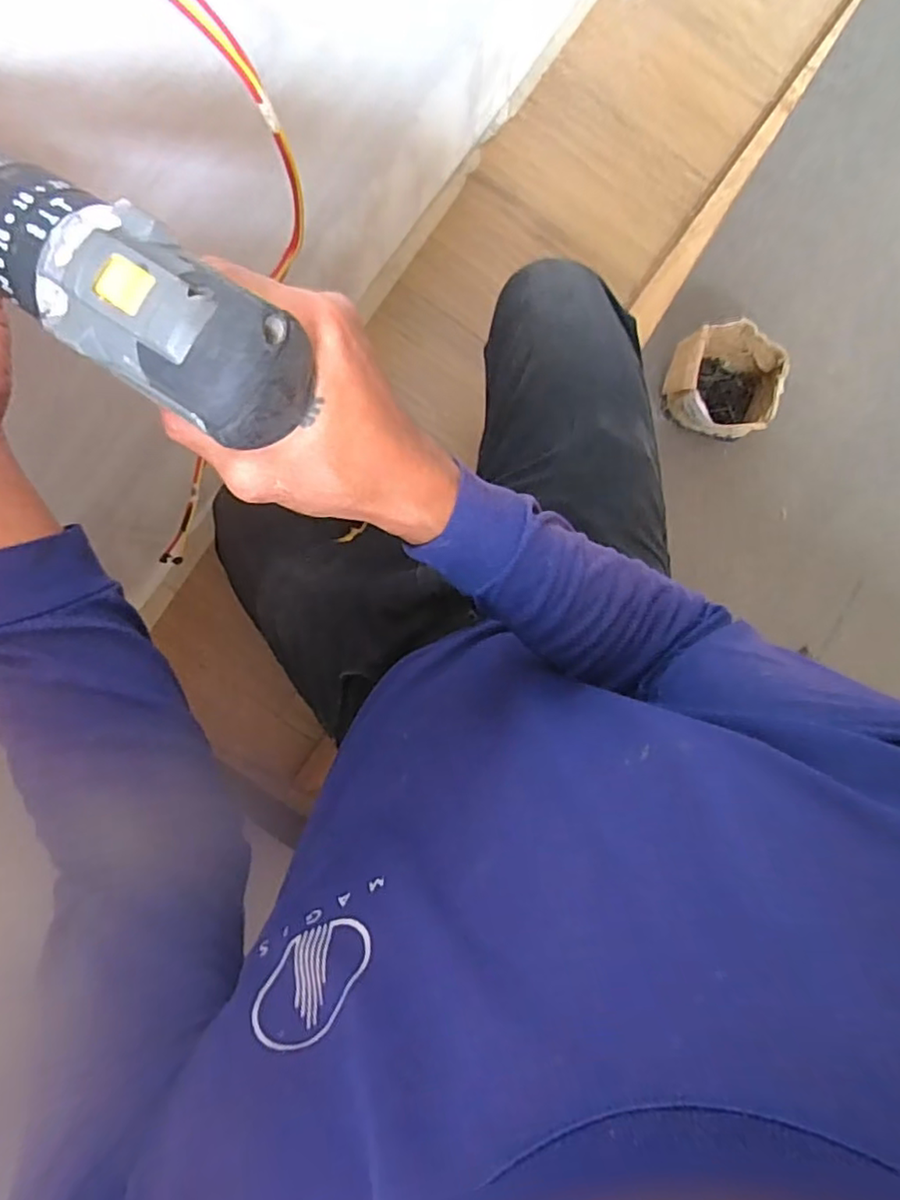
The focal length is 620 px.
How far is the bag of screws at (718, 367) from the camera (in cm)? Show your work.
Opposite edges: (663, 380), (787, 379)
Physical size ≈ 16.7 cm
Apparent size = √((787 - 663)² + (380 - 379)²) = 124 px
Depth = focal length · physical size / apparent size = 620 · 16.7 / 124 = 83.5 cm
